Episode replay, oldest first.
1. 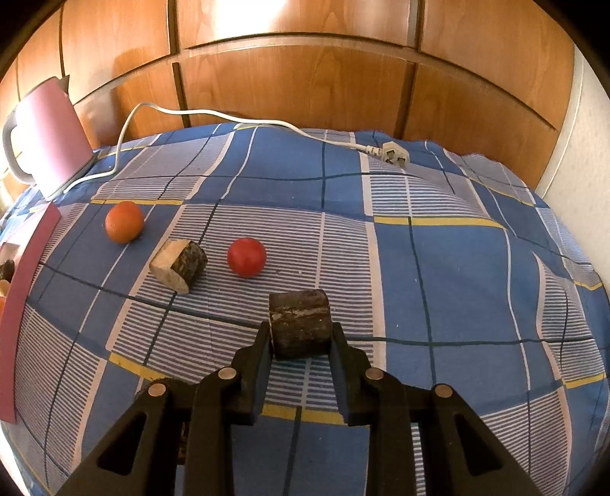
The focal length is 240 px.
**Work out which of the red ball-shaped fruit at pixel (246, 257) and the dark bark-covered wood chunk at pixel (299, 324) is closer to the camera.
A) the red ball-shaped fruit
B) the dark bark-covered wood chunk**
B

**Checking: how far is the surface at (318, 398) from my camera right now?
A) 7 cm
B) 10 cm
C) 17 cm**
B

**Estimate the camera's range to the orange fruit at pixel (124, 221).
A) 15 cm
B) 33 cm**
A

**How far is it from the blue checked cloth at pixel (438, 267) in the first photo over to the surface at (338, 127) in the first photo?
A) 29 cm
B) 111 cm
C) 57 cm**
A

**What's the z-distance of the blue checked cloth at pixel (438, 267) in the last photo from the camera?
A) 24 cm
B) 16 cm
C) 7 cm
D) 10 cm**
B

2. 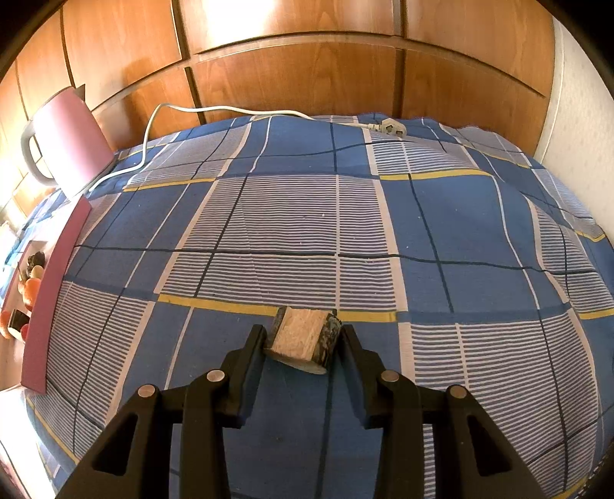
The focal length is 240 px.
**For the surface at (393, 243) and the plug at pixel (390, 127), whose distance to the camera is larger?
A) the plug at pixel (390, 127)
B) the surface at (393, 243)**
A

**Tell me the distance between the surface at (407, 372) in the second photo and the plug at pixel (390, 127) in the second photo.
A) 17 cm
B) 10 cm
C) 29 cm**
C

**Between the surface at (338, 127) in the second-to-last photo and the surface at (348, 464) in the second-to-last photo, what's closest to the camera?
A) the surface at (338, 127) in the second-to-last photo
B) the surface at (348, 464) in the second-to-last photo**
B

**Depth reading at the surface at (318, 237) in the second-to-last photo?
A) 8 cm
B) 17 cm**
B

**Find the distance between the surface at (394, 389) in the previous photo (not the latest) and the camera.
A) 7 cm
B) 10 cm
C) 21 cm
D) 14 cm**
A

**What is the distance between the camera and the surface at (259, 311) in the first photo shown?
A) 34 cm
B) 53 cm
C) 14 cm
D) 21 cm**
C

